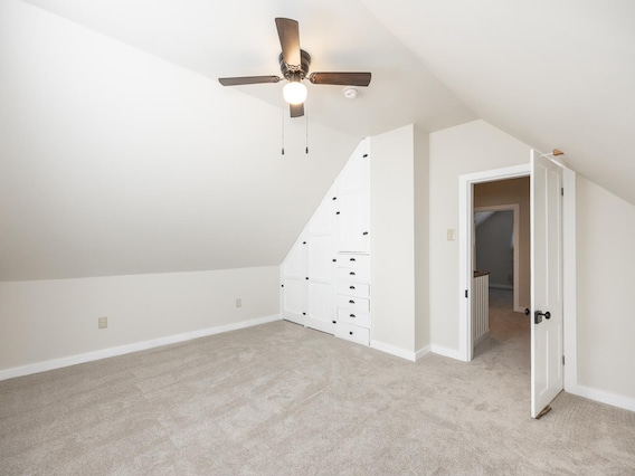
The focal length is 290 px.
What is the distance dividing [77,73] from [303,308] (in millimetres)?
3680

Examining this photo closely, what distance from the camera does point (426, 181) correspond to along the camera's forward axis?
3.40 meters

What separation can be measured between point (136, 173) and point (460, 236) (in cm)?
325

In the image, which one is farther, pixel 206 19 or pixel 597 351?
pixel 597 351

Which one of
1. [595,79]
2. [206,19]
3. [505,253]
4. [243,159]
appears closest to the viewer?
[595,79]

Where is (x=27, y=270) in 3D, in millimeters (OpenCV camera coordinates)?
(-2875, 326, 2749)

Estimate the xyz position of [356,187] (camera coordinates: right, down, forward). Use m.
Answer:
(0.48, -0.65, 3.75)

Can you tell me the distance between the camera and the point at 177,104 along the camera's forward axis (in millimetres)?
2270

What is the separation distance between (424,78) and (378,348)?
279 centimetres

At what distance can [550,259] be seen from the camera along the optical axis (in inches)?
93.2

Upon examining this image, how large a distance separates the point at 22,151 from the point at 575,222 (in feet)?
14.2

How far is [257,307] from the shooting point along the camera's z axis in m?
4.60

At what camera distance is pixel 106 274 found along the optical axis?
3264mm

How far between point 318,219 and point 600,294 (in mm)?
2989

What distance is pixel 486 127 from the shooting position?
3044 millimetres

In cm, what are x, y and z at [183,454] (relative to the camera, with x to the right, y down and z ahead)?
(-82, 132, 174)

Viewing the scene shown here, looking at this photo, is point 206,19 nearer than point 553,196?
Yes

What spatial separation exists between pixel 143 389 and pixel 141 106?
237cm

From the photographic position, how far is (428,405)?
2314 mm

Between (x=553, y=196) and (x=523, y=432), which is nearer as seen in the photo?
(x=523, y=432)

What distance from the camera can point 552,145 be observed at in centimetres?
222

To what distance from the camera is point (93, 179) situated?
2.39 m

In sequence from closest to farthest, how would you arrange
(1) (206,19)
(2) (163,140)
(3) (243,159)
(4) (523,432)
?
(1) (206,19) < (4) (523,432) < (2) (163,140) < (3) (243,159)
